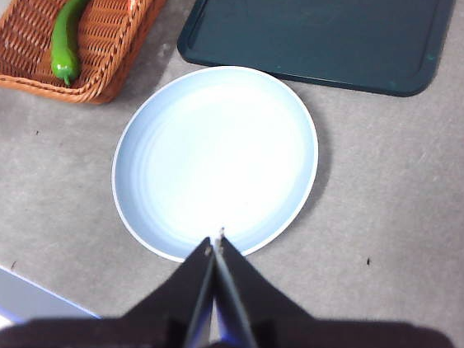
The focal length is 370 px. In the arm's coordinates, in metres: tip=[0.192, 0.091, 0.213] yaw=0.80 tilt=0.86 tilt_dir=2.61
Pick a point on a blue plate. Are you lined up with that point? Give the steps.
Blue plate: at (216, 161)
Where the gripper would land, going straight down: (278, 319)
Error right in the image ≈ -0.051 m
Error up in the image ≈ 0.146 m
Image right, in the arm's axes = (cos(yaw), sin(yaw)) = (cos(0.80), sin(0.80)) = (0.697, 0.717)
Image up, in the arm's axes = (-sin(yaw), cos(yaw)) = (-0.717, 0.697)
Move = error right × image right + error up × image up = -0.051 × (0.697, 0.717) + 0.146 × (-0.717, 0.697) = (-0.140, 0.065) m
New position = tip + move = (0.192, 0.091) + (-0.140, 0.065) = (0.052, 0.156) m
Distance to move = √((-0.140)² + 0.065²) = 0.154 m
Lined up (within 0.02 m)? 0.154 ≥ 0.02, so no
